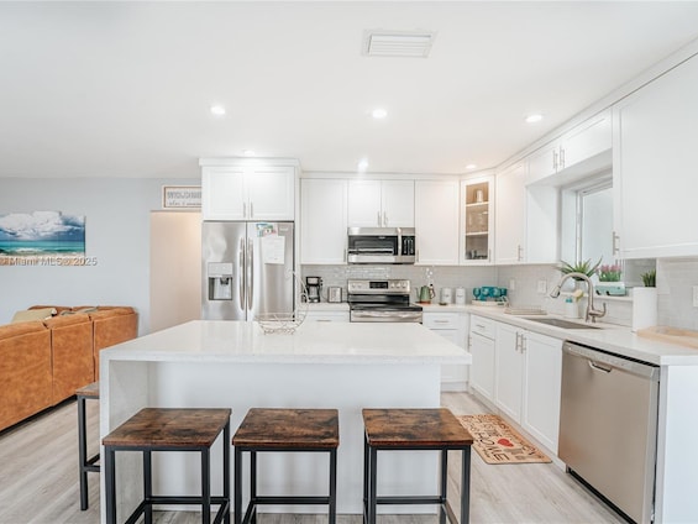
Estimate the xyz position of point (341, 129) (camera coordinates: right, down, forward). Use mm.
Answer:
(-63, -1048, 3092)

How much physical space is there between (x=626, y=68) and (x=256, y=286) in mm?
3242

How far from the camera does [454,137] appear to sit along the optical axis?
3316 mm

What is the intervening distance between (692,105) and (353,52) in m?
1.64

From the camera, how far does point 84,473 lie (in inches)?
80.3

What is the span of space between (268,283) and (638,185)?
3.00 metres

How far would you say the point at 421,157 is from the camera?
3902 mm

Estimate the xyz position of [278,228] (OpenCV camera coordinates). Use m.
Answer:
(-0.72, -0.35, 3.95)

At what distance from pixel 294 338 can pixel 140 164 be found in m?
3.24

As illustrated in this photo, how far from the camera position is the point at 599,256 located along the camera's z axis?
327 cm

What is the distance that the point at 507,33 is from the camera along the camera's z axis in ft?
6.08

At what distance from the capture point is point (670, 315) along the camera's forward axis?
7.83ft

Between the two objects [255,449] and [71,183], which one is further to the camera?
[71,183]

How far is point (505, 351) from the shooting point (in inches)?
130

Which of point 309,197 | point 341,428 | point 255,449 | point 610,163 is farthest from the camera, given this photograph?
point 309,197

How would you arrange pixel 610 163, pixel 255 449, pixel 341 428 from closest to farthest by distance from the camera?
pixel 255 449 → pixel 341 428 → pixel 610 163

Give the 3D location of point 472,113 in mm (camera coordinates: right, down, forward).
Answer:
(865, -1048, 2796)

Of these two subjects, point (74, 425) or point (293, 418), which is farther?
point (74, 425)

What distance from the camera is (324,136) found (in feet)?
10.7

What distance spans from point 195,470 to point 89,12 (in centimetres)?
223

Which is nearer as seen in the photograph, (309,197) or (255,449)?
(255,449)

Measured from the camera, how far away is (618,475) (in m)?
2.02

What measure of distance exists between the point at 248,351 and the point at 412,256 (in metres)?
2.95
